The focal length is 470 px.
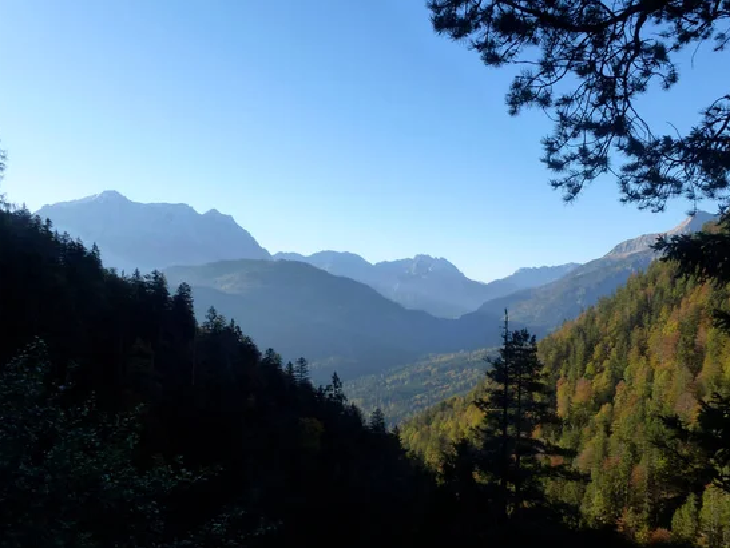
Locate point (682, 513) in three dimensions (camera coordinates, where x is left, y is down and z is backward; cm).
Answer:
(-2573, 1948, -3768)

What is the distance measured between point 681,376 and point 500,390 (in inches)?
2762

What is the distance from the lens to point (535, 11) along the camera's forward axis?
17.4 feet

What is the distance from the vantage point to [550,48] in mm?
5824

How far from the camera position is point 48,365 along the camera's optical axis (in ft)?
23.5

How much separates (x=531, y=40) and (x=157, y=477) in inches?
312

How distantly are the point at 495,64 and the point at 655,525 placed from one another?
5344 centimetres

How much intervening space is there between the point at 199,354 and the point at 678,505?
171ft

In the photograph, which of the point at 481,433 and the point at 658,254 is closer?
the point at 658,254

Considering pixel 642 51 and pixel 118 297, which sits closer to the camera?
pixel 642 51

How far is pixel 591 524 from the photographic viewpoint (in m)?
26.1

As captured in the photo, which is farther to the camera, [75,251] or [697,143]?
[75,251]

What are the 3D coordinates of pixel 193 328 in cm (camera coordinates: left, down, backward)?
(2073, 657, -5629)

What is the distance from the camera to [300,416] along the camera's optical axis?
5156 cm

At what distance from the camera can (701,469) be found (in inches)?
218

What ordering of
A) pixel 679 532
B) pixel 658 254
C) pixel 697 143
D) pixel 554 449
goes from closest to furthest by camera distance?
pixel 697 143, pixel 658 254, pixel 554 449, pixel 679 532

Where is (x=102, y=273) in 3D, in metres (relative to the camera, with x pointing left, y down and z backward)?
(29.99, -0.04, -53.34)

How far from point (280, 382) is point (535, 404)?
46274 millimetres

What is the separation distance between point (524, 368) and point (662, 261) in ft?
42.4

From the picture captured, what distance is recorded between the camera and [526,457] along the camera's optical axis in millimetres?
18010

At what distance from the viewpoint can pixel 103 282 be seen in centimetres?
5064

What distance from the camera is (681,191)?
6050 mm

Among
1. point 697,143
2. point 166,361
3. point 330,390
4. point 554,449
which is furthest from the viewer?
point 330,390
